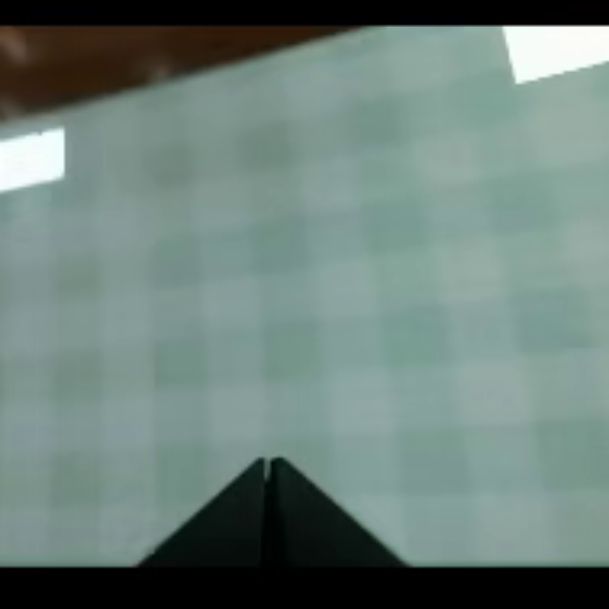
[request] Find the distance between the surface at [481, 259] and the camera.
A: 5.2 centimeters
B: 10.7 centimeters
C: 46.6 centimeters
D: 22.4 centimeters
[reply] C
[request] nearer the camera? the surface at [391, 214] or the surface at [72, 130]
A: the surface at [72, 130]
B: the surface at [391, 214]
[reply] B
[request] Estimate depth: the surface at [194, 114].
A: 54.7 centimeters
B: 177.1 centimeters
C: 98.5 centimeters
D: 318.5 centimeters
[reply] A
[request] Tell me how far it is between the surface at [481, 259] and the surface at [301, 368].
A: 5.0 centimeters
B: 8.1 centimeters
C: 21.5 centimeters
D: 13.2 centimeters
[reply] D
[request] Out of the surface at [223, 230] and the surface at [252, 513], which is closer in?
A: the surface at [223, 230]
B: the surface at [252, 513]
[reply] B
